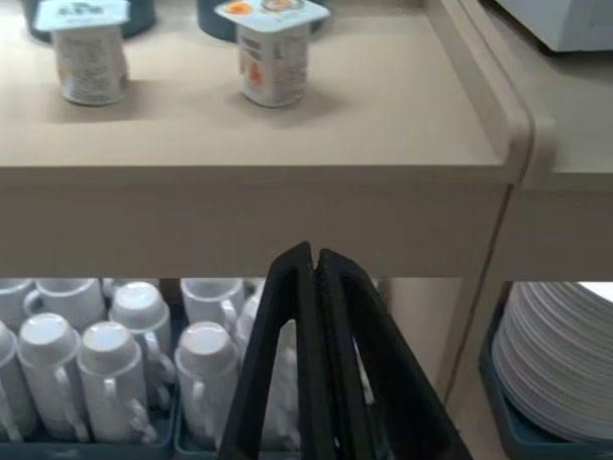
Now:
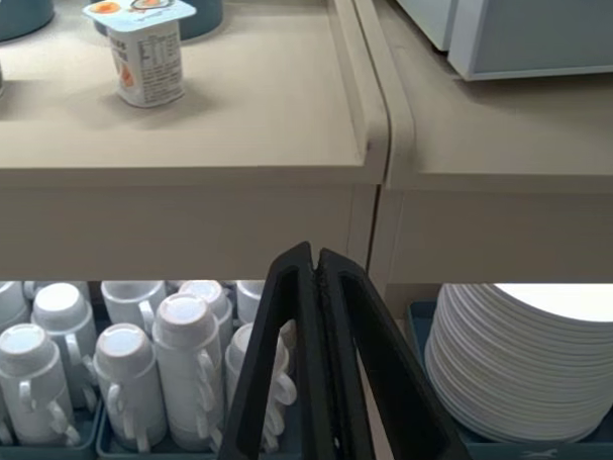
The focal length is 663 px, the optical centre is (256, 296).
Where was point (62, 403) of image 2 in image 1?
[141, 401]
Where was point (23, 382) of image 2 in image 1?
[108, 380]
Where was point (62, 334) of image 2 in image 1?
[142, 332]
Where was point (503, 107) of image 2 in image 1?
out of view
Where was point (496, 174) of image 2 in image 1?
out of view
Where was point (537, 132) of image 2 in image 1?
out of view
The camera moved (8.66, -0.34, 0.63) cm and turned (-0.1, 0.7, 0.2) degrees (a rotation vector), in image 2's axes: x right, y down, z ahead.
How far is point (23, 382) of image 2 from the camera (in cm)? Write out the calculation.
In image 1: (108, 380)
Lens distortion: small
Without the rotation = (108, 380) rotated by (0.1, -0.7, -0.2) degrees = (100, 380)
Parallax in x = 100 - 23 = 77 px
Pixels from centre = 100 - 256 = -156 px
Depth = (focal length · move right - pixels from centre · move ahead) / parallax = (663 · 8.66 - (-156) · 0.63) / 77 = (5741.58 - (-98.28)) / 77 = 5839.86 / 77 = 75.8 cm
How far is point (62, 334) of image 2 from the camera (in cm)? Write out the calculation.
In image 1: (142, 332)
Lens distortion: small
Without the rotation = (142, 332) rotated by (0.1, -0.7, -0.2) degrees = (134, 331)
Parallax in x = 134 - 62 = 72 px
Pixels from centre = 134 - 256 = -122 px
Depth = (focal length · move right - pixels from centre · move ahead) / parallax = (663 · 8.66 - (-122) · 0.63) / 72 = (5741.58 - (-76.86)) / 72 = 5818.44 / 72 = 80.8 cm
